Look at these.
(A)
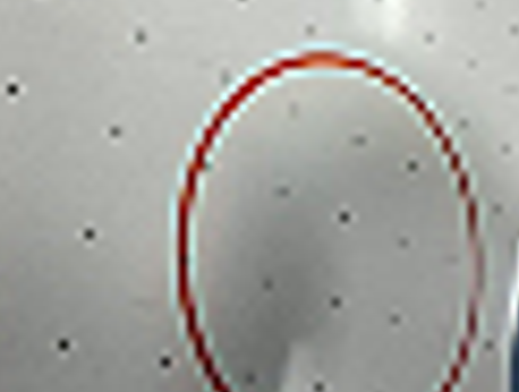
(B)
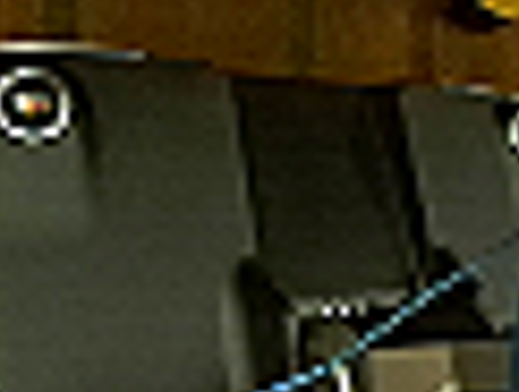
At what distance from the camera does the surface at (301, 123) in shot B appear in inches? about 30.3 inches
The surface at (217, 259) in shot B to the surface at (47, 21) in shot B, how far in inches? about 17.4 inches
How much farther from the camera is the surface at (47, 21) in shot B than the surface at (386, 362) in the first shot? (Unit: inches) 27.6 inches
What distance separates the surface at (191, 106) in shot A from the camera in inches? about 8.0 inches
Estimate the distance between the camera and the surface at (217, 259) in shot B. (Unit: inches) about 25.1 inches
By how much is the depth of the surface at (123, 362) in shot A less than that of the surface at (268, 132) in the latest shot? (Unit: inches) 22.0 inches
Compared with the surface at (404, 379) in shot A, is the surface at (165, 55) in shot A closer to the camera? yep
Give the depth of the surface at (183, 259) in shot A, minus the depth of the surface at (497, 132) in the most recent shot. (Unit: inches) -24.9 inches
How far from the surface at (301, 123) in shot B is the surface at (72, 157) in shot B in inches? about 9.4 inches
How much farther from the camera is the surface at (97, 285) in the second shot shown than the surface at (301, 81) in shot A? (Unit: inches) 14.8 inches
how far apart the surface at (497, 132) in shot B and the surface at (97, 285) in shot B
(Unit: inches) about 18.3 inches
